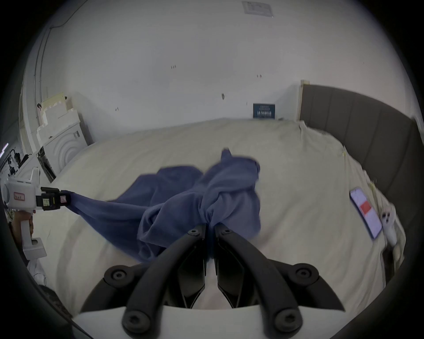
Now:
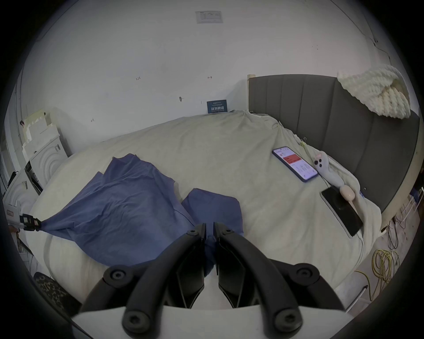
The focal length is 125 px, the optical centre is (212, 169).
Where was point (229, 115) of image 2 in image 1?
[281, 126]
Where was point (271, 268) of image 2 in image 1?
on the gripper
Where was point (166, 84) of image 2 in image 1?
[207, 78]
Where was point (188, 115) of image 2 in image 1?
[229, 116]
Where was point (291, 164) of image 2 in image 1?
[364, 214]
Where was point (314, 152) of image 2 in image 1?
[382, 201]
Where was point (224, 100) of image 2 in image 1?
[273, 105]
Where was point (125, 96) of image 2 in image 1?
[156, 86]
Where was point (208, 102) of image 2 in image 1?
[254, 105]
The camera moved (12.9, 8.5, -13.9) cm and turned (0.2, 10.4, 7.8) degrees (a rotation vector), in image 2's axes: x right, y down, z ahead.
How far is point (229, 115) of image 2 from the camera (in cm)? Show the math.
In image 1: (281, 126)
Lens distortion: too large to triangulate
Depth by eye ≈ 85.0 cm
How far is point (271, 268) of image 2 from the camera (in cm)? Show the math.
In image 1: it moves with the camera, so can't triangulate
Depth by eye ≈ 4.5 cm
